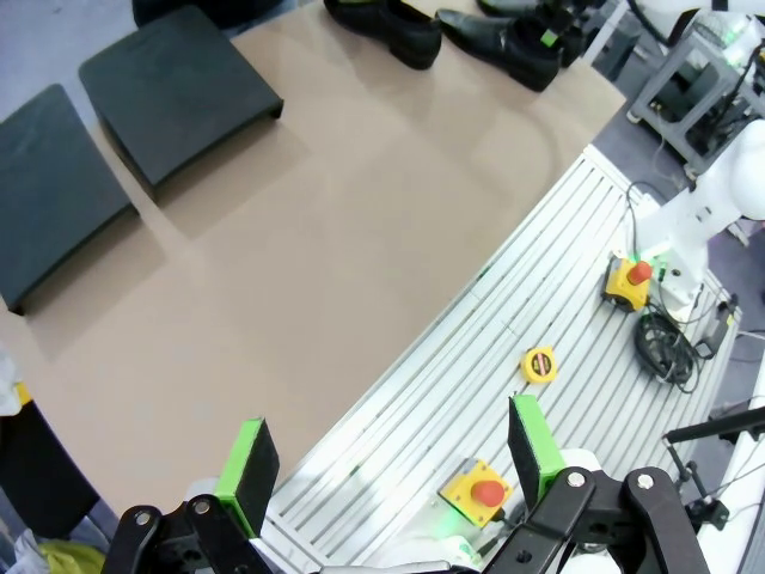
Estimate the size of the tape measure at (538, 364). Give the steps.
Physical size: about 5.8 cm
Opposite edges: (538, 348), (538, 383)
Size in pixels = 383 - 348 = 35 px
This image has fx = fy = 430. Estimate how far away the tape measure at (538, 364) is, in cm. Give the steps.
Distance from the camera = focal length * physical size / size in pixels = 430 * 5.8 / 35 = 71.3 cm
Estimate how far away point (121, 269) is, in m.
0.491
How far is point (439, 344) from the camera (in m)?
0.688
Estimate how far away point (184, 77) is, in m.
0.505
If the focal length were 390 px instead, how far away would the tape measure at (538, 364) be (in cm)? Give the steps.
Distance from the camera = focal length * physical size / size in pixels = 390 * 5.8 / 35 = 64.6 cm
